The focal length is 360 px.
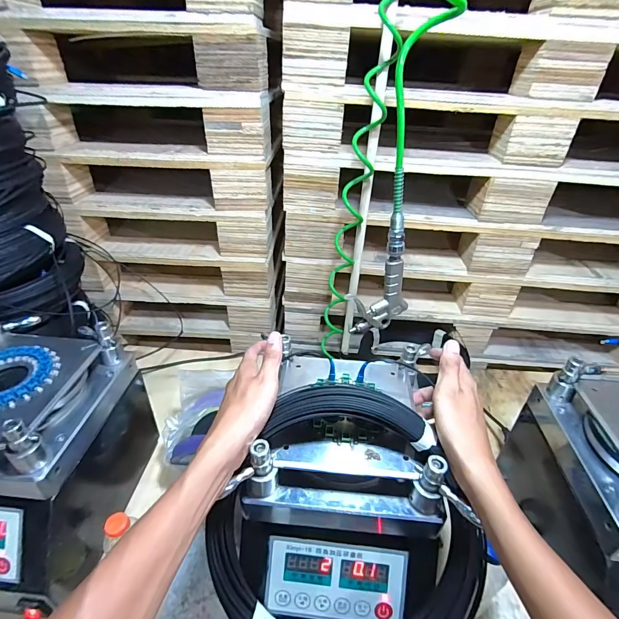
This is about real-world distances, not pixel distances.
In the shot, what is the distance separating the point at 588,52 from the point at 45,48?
3.383ft

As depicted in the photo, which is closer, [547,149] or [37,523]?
[37,523]

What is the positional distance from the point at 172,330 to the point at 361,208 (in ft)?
2.228

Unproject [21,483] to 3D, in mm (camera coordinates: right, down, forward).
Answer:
(-319, 192, 403)

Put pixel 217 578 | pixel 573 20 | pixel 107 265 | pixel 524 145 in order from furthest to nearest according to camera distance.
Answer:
pixel 107 265, pixel 524 145, pixel 573 20, pixel 217 578

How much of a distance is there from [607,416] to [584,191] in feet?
2.233

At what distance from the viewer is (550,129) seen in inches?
27.71

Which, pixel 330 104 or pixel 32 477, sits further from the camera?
pixel 330 104

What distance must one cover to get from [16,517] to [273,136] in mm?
828

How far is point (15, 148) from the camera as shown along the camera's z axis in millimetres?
680

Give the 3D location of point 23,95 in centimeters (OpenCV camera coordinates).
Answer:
(-56.3, -42.1, 71.7)

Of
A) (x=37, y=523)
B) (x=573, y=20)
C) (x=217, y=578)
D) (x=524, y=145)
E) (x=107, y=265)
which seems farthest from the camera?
(x=107, y=265)

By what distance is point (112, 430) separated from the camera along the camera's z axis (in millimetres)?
617

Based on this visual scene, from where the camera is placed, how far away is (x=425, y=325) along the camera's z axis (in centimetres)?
103.0

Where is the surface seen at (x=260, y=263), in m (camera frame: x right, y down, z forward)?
(-0.124, -0.116, 0.924)

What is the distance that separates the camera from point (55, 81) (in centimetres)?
78.0

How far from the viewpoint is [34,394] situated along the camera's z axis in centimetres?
45.1

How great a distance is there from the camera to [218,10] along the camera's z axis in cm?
64.9

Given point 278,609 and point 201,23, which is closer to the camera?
point 278,609

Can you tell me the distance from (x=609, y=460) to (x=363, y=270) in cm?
54.9

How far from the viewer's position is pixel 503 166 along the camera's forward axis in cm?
74.3

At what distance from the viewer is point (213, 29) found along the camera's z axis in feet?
2.172

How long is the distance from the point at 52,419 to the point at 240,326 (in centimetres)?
61.0
